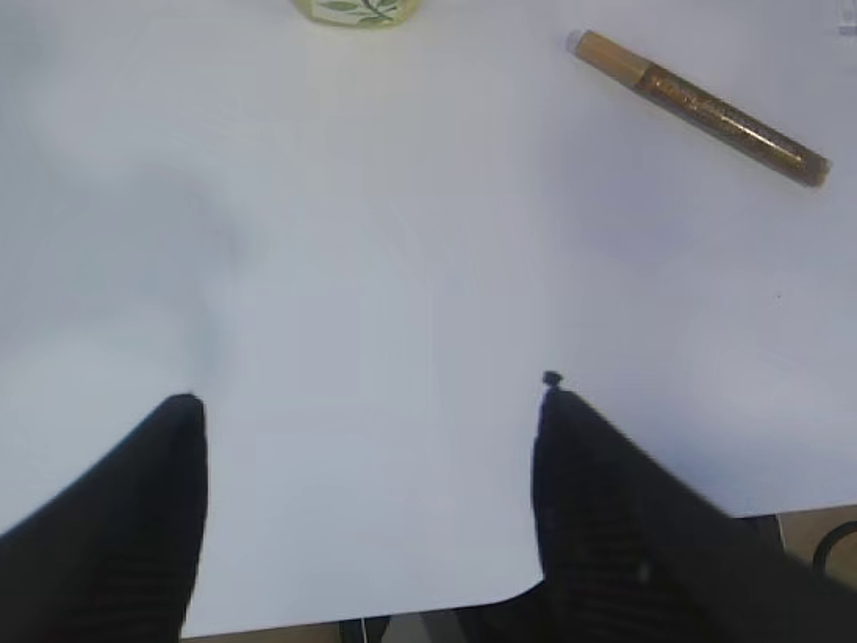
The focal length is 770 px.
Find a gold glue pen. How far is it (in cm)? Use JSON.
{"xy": [701, 105], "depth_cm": 35.7}
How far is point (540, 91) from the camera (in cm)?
36.5
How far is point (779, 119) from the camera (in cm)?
37.1
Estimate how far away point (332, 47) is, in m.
0.362
